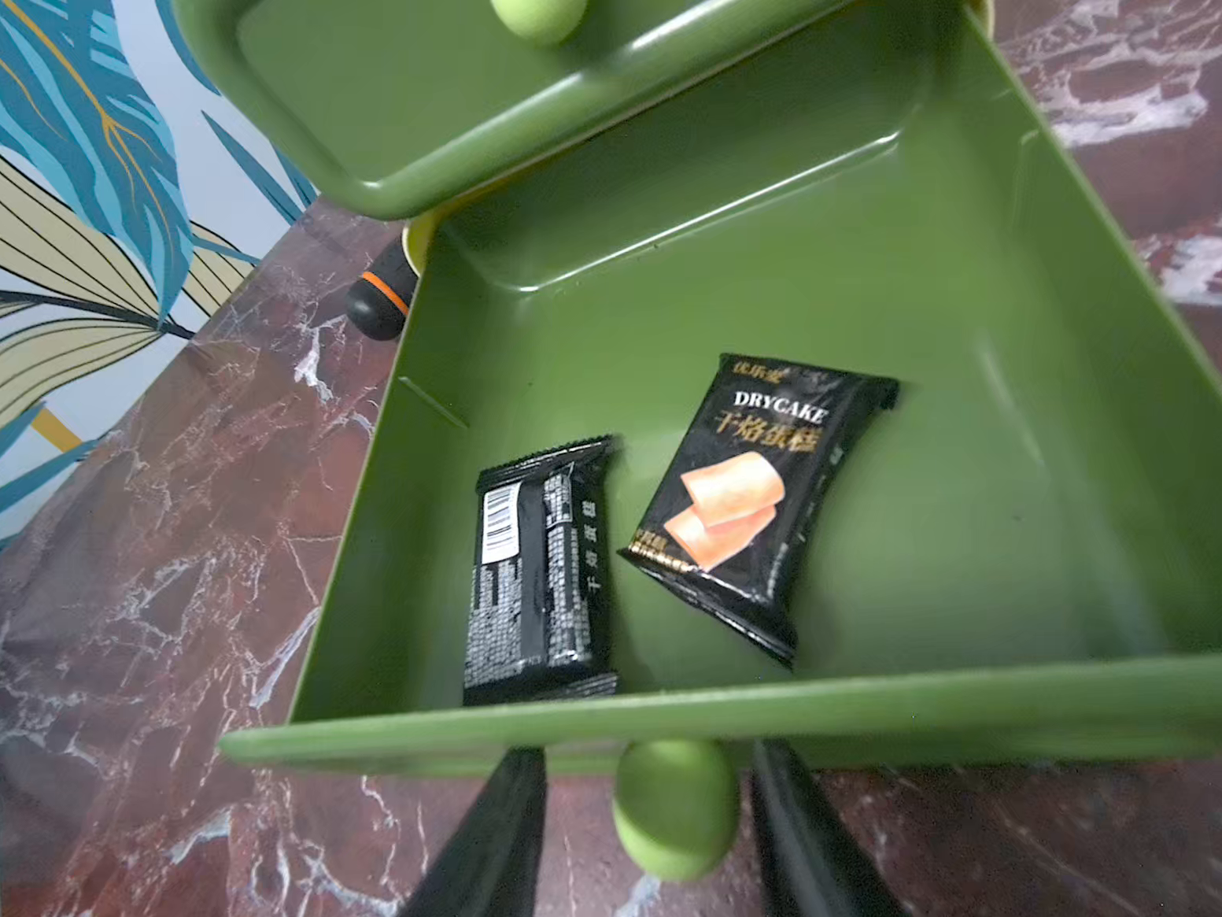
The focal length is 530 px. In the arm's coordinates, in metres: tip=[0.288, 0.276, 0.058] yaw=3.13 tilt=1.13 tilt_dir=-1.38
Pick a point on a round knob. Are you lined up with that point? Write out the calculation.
Round knob: at (672, 809)
Spot straight below the gripper: (649, 767)
Offset right in the image ≈ 0.004 m
Offset up in the image ≈ -0.006 m
Image right, in the arm's axes = (cos(yaw), sin(yaw)) = (cos(3.13), sin(3.13)) = (-1.000, 0.012)
Image up, in the arm's axes = (-sin(yaw), cos(yaw)) = (-0.012, -1.000)
Move = offset right * image right + offset up * image up = 0.004 * (-1.000, 0.012) + (-0.006) * (-0.012, -1.000) = (-0.004, 0.006) m
Target = tip + move = (0.288, 0.276) + (-0.004, 0.006) = (0.284, 0.282) m
Length of the move = sqrt((-0.004)^2 + 0.006^2) = 0.007 m
Lined up (within 0.02 m)? 0.007 < 0.02, so yes
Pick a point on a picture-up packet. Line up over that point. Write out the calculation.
Picture-up packet: at (754, 498)
Spot straight below the gripper: (649, 767)
Offset right in the image ≈ 0.021 m
Offset up in the image ≈ 0.061 m
Image right, in the arm's axes = (cos(yaw), sin(yaw)) = (cos(3.13), sin(3.13)) = (-1.000, 0.012)
Image up, in the arm's axes = (-sin(yaw), cos(yaw)) = (-0.012, -1.000)
Move = offset right * image right + offset up * image up = 0.021 * (-1.000, 0.012) + 0.061 * (-0.012, -1.000) = (-0.022, -0.061) m
Target = tip + move = (0.288, 0.276) + (-0.022, -0.061) = (0.266, 0.215) m
Length of the move = sqrt((-0.022)^2 + (-0.061)^2) = 0.065 m
Lined up before the move (within 0.02 m)? 0.065 >= 0.02, so no
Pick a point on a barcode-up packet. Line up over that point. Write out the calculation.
Barcode-up packet: at (537, 572)
Spot straight below the gripper: (649, 767)
Offset right in the image ≈ -0.047 m
Offset up in the image ≈ 0.054 m
Image right, in the arm's axes = (cos(yaw), sin(yaw)) = (cos(3.13), sin(3.13)) = (-1.000, 0.012)
Image up, in the arm's axes = (-sin(yaw), cos(yaw)) = (-0.012, -1.000)
Move = offset right * image right + offset up * image up = -0.047 * (-1.000, 0.012) + 0.054 * (-0.012, -1.000) = (0.046, -0.055) m
Target = tip + move = (0.288, 0.276) + (0.046, -0.055) = (0.334, 0.221) m
Length of the move = sqrt(0.046^2 + (-0.055)^2) = 0.072 m
Lined up before the move (within 0.02 m)? 0.072 >= 0.02, so no
